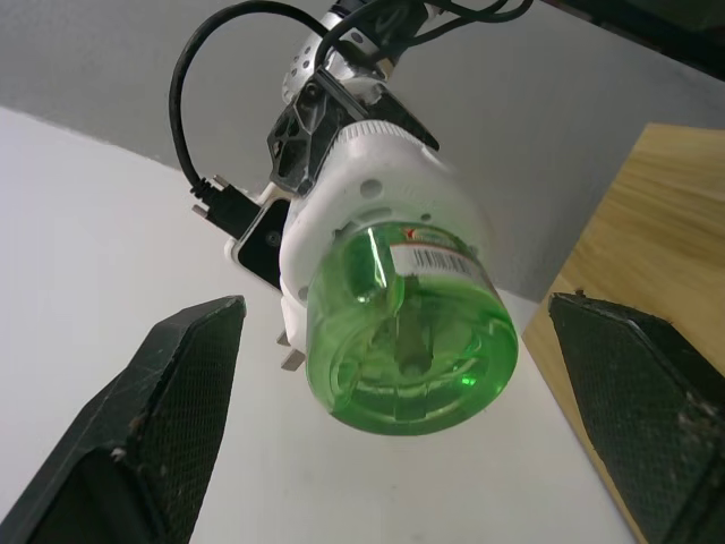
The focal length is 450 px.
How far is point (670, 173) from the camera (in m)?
0.428
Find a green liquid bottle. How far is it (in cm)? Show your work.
Pixel: (409, 373)
Edge pixels: (412, 223), (412, 434)
Size in the image = 434 − 223 = 211 px
Actual size ≈ 5.5 cm
Distance = focal length × actual size / size in the image = 450 × 5.5 / 211 = 11.7 cm
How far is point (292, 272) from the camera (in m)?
0.134
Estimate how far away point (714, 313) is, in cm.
32.8
